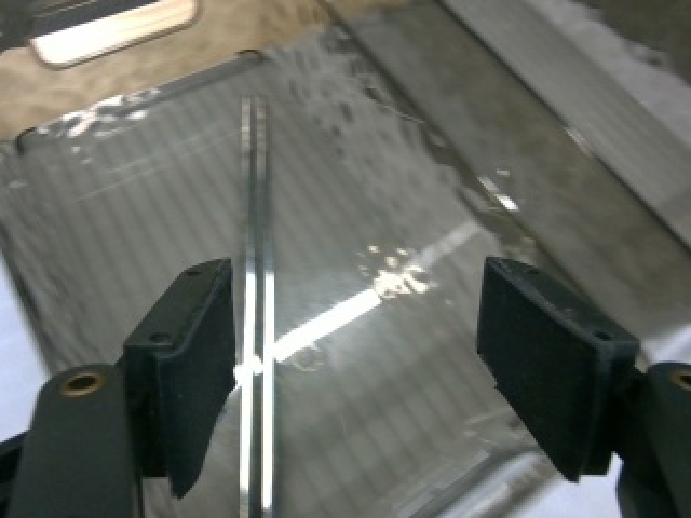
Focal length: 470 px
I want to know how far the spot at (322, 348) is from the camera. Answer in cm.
It's roughly 21.1 centimeters from the lens.

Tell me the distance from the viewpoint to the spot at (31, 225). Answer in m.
Estimated at 0.188 meters.

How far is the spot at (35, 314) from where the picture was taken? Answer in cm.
Estimated at 13.6 centimeters.

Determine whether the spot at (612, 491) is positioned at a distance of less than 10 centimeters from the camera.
No.

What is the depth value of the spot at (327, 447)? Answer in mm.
Maybe 193 millimeters.

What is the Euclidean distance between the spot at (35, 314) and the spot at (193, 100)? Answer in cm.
Around 16.8 centimeters, point to point.

